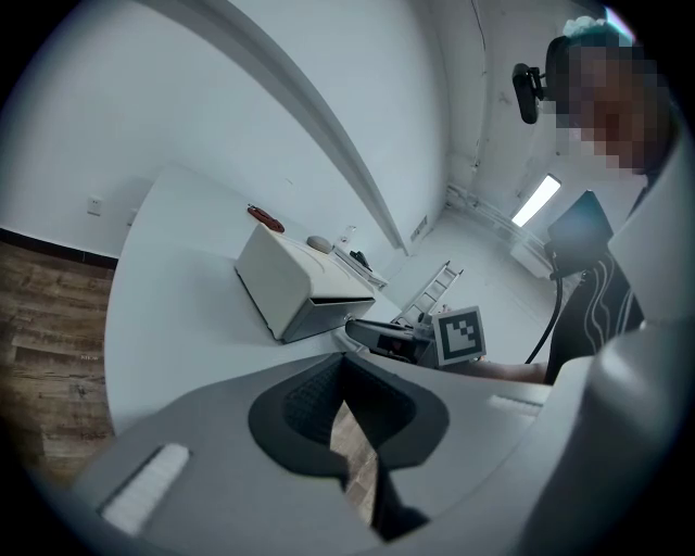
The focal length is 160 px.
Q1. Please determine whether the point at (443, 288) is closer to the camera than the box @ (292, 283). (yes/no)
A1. no

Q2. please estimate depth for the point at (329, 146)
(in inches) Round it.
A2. The point at (329, 146) sits about 38 in away.

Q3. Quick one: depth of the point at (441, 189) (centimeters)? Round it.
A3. About 251 cm from the camera.

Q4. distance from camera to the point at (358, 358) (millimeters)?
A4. Close to 95 mm.

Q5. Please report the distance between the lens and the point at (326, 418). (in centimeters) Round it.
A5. I'd estimate 8 cm.

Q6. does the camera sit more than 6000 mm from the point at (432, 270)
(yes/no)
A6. no

